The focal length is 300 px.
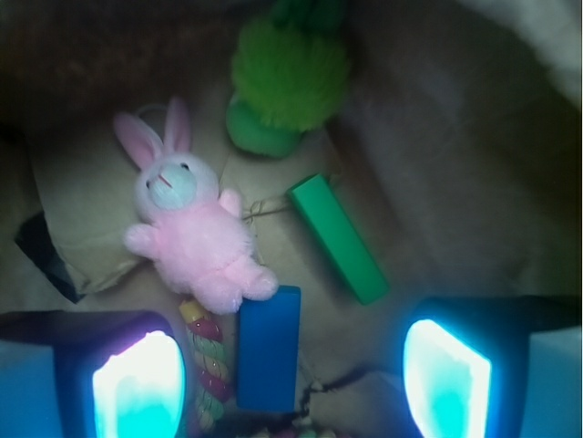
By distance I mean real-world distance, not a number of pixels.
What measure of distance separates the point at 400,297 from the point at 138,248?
5.54 inches

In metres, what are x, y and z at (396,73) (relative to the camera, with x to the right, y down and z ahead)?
(0.050, -0.062, 0.121)

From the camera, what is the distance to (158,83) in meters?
0.166

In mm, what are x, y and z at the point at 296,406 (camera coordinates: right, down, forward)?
(11, 102, 164)

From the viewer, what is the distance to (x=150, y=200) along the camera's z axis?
128mm

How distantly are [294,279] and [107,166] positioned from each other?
12.2cm

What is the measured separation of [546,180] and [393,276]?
0.095 metres

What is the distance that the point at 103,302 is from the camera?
0.532ft

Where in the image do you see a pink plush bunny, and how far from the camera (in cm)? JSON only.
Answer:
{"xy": [196, 229], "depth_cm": 12.7}

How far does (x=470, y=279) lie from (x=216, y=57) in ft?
0.595

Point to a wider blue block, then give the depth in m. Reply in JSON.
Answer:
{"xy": [269, 347], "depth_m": 0.157}

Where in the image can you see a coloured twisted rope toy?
(208,366)

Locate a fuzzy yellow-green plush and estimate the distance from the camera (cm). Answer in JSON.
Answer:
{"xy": [287, 77], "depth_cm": 11.7}

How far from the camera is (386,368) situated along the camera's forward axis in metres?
0.171

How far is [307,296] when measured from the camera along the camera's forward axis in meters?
0.173

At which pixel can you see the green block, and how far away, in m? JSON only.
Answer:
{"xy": [339, 237], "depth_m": 0.138}

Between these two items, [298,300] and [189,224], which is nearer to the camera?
[189,224]

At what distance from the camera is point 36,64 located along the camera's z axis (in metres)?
0.132

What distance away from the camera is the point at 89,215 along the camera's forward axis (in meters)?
0.158

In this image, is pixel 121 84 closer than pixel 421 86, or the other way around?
pixel 421 86

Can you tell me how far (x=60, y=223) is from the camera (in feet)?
0.509
